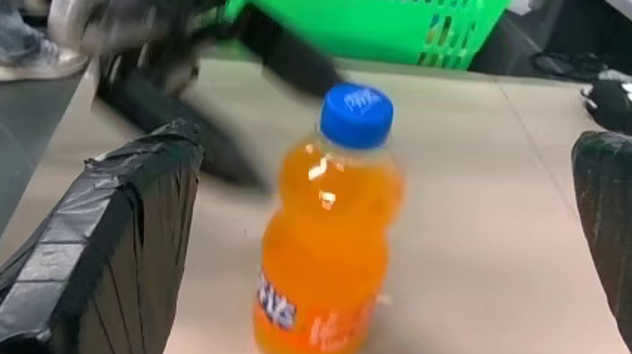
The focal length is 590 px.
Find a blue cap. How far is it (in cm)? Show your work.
Location: (356, 114)
Opposite edges: (322, 108), (391, 125)
Apparent size = sqrt((391 - 322)^2 + (125 - 108)^2) = 71 px
Real size ≈ 2.9 cm
Depth = focal length * real size / apparent size = 590 * 2.9 / 71 = 24.1 cm
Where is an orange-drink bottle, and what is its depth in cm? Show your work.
Location: (324, 262)
Opposite edges: (273, 216), (385, 244)
Apparent size = sqrt((385 - 273)^2 + (244 - 216)^2) = 115 px
Real size ≈ 5.2 cm
Depth = focal length * real size / apparent size = 590 * 5.2 / 115 = 26.7 cm
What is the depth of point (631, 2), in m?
0.952
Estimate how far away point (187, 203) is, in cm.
10.0
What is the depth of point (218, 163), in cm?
25.8
